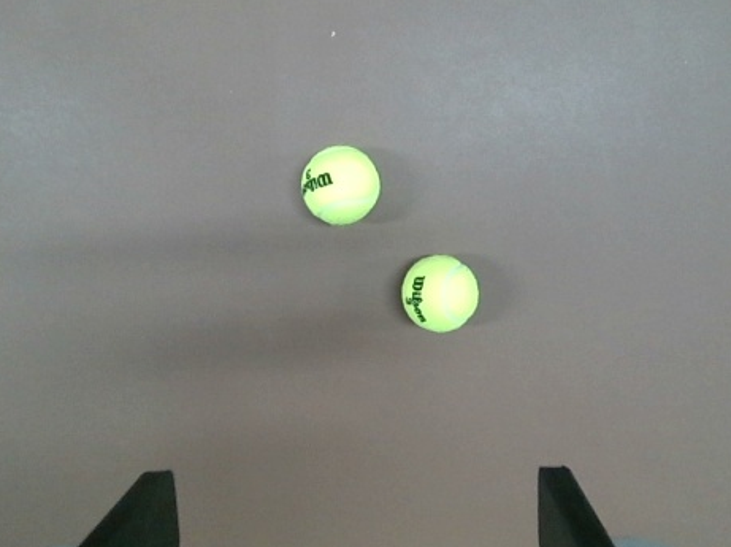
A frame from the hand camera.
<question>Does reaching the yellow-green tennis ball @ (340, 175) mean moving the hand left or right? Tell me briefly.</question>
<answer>The yellow-green tennis ball @ (340, 175)? left.</answer>
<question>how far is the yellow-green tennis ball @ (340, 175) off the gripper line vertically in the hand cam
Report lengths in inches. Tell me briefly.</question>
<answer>Estimate: 3.4 inches up.</answer>
